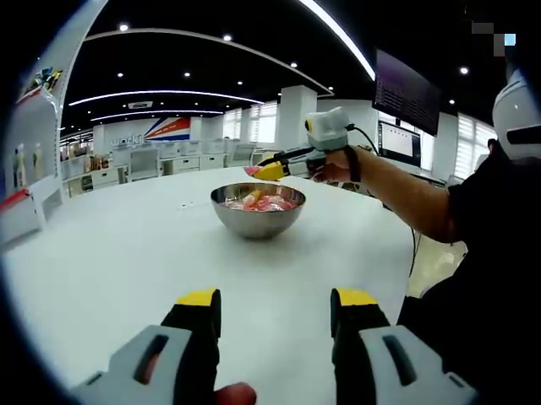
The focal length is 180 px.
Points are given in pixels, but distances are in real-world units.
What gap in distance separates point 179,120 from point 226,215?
765.8 centimetres

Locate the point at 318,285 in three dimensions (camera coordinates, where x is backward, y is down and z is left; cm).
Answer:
(-25.2, 12.4, -6.5)

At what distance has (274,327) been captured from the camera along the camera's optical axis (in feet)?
0.583

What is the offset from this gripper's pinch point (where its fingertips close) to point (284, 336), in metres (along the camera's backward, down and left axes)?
(-0.042, 0.101, -0.012)

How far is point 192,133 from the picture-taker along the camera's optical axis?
628.0 centimetres

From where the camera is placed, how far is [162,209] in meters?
0.470

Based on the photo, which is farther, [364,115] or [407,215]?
[364,115]

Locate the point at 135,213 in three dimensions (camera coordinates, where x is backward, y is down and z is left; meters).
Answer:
(-0.427, 0.023, 0.436)

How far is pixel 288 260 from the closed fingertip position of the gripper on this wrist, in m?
0.195

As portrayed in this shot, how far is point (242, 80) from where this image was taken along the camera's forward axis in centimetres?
386.4

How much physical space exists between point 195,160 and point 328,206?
86.46 inches

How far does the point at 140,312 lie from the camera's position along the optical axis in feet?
0.500

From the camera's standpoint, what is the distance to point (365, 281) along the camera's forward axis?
25.7cm

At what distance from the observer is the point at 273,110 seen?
520.2cm

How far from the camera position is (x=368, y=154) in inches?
11.66

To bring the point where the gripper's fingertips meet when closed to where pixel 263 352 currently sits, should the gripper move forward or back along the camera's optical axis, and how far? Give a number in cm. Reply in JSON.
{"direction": "forward", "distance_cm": 1.9}

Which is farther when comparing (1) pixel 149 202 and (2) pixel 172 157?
(2) pixel 172 157

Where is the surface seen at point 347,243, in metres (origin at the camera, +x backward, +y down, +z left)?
(-0.375, 0.085, -0.162)

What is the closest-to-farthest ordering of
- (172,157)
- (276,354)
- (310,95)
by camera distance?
(276,354)
(172,157)
(310,95)

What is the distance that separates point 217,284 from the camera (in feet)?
0.779

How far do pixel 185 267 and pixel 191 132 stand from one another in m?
7.552

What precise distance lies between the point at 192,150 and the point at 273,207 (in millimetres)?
2351

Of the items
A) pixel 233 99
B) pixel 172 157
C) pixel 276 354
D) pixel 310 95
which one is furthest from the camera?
pixel 233 99

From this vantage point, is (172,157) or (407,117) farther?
(172,157)

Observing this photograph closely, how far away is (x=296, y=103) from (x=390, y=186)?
448.0 cm

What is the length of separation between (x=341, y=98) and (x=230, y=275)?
219.41 inches

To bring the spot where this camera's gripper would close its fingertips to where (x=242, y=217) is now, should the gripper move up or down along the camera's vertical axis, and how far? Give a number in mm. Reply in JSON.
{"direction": "up", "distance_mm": 31}
